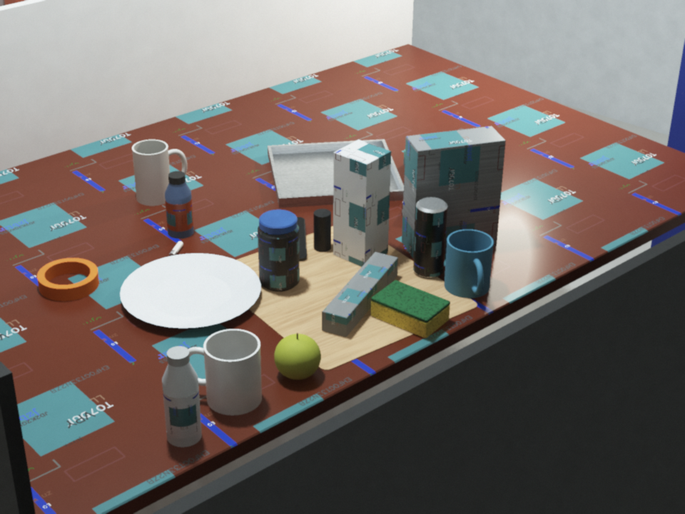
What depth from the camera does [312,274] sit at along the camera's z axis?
80.33 inches

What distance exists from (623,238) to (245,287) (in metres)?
0.71

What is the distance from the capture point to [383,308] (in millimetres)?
1903

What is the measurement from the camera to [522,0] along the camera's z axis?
186.93 inches

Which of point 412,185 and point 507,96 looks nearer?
point 412,185

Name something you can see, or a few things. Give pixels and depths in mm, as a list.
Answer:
- box (359, 294): 1917 mm
- can (429, 237): 1987 mm

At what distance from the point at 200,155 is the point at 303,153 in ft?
0.70

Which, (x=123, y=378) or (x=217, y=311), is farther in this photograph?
(x=217, y=311)

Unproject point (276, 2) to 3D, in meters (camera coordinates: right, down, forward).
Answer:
(-0.150, -0.576, 2.677)

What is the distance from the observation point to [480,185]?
205.6cm

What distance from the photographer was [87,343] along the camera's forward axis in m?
1.86

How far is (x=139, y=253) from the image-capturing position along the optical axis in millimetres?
2099

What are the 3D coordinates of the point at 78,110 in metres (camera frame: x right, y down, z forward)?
(-0.545, -0.303, 2.441)

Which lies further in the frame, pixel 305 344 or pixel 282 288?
pixel 282 288

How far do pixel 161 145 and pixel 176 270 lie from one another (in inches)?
12.92

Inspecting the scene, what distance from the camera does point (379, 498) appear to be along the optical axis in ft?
4.84

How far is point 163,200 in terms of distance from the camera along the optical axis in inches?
88.90

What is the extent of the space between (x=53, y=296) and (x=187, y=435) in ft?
1.50
